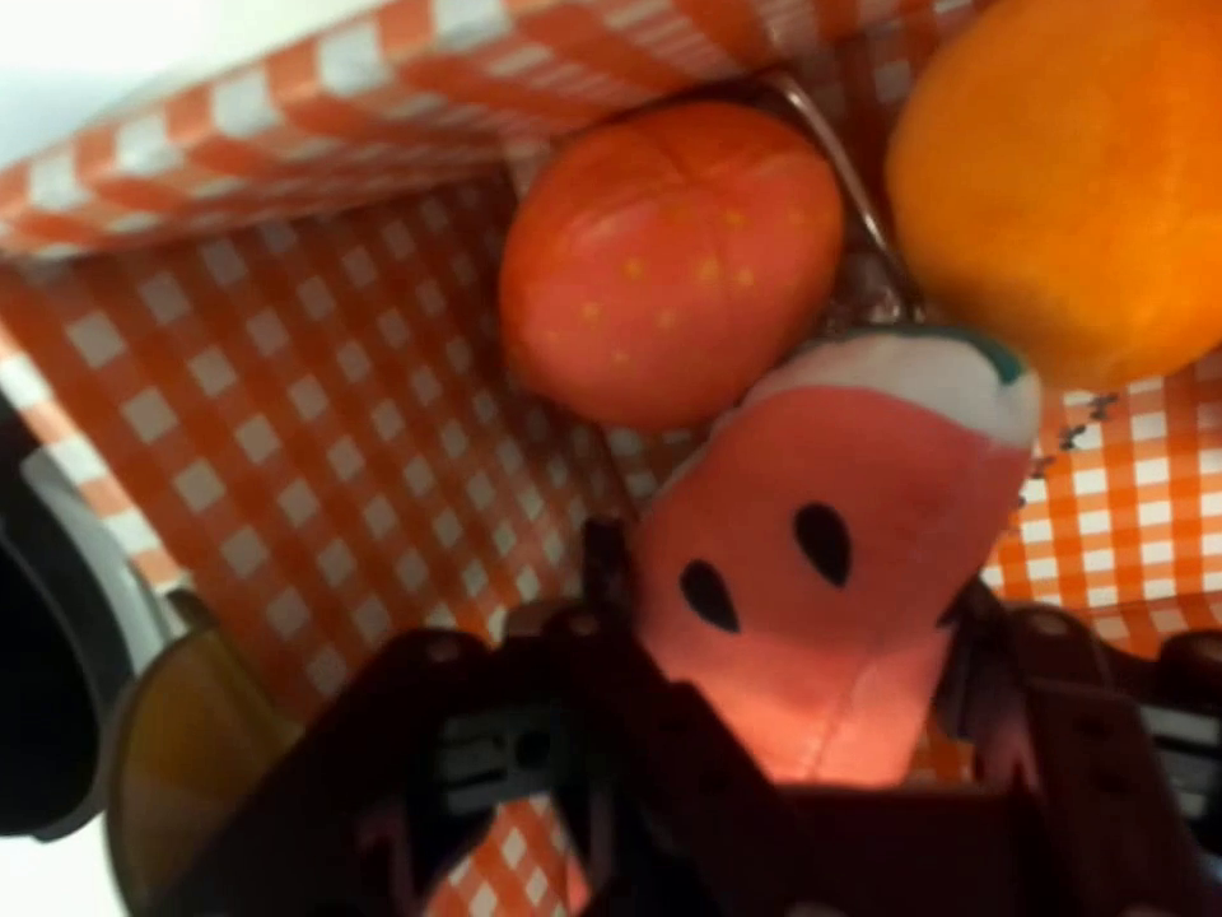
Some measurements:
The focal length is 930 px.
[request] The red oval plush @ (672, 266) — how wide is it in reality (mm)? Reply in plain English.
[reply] The real width of the red oval plush @ (672, 266) is roughly 51 millimeters.
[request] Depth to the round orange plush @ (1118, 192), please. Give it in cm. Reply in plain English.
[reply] The round orange plush @ (1118, 192) is at a depth of 11.6 centimeters.
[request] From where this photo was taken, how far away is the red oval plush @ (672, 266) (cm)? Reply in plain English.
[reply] The red oval plush @ (672, 266) is at a depth of 12.3 centimeters.
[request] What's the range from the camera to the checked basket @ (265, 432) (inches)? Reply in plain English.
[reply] The checked basket @ (265, 432) is at a depth of 4.8 inches.
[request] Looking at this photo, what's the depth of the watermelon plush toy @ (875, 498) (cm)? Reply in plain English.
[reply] The z-distance from the camera to the watermelon plush toy @ (875, 498) is 12.3 centimeters.
